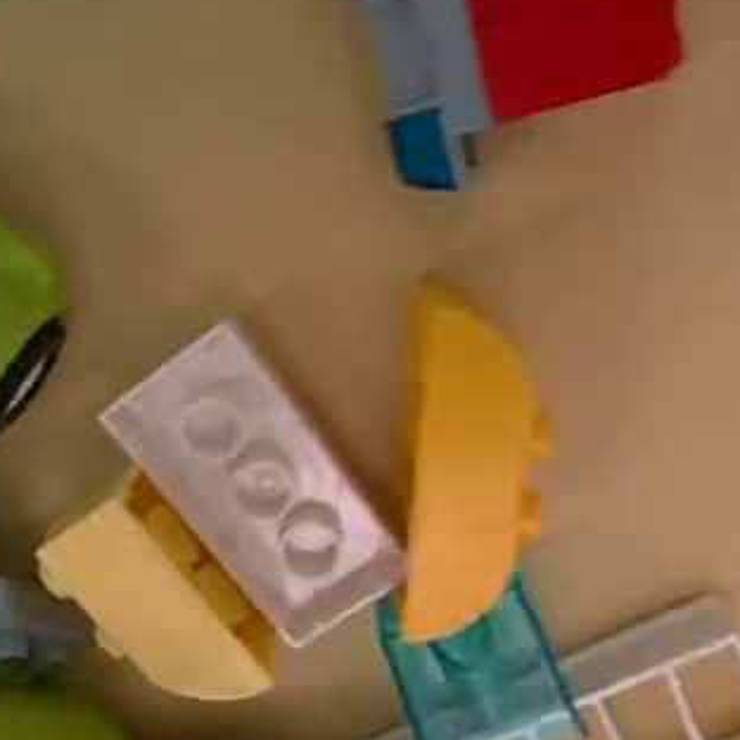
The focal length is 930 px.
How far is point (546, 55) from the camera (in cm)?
15.0
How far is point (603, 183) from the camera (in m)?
0.180
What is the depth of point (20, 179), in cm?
18.1
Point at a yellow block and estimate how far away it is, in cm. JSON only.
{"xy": [167, 610], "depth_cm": 17.4}
